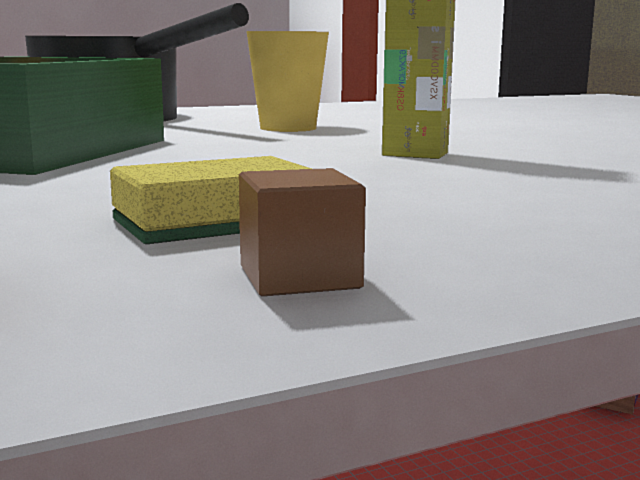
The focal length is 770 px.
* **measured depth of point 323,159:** 612 mm
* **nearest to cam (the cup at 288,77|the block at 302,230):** the block
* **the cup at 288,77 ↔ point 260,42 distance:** 44 mm
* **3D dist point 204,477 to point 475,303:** 122 mm
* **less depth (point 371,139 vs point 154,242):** point 154,242
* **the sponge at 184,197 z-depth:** 356 mm
